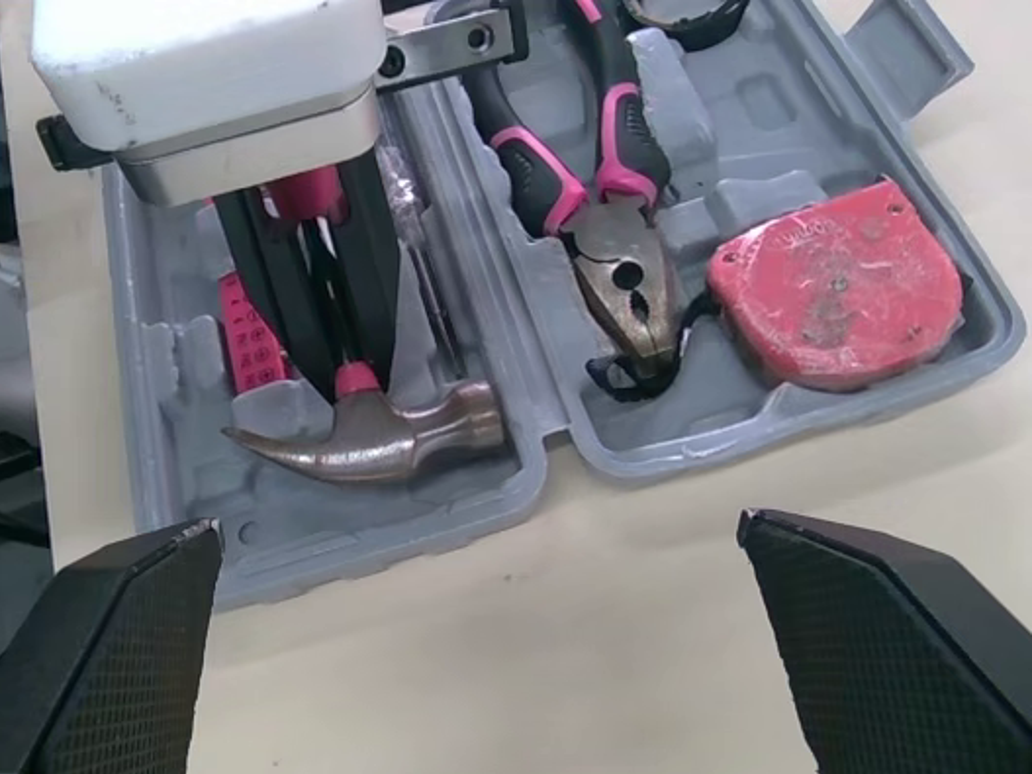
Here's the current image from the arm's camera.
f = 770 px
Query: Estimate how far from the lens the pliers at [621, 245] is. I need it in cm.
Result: about 23 centimeters
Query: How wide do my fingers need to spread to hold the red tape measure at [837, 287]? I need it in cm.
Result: about 6 centimeters
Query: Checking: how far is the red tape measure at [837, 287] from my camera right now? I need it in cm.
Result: about 21 centimeters
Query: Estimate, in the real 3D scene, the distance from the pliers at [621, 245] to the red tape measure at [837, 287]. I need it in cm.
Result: about 6 centimeters
